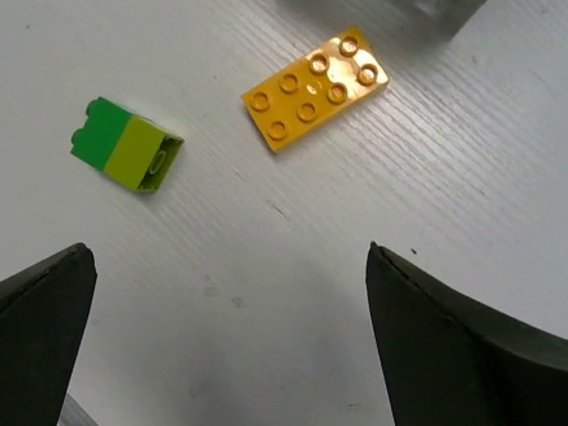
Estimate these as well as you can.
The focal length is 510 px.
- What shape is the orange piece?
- It is rectangular, with round studs on top.
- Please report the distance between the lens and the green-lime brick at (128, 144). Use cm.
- Looks like 23.7 cm.
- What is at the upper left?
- Two toy bricks joined together
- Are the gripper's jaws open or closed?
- The gripper's jaws are open.
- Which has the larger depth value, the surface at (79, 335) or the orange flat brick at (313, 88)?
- I'd go with the orange flat brick at (313, 88).
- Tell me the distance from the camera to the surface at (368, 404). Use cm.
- About 26.4 cm.
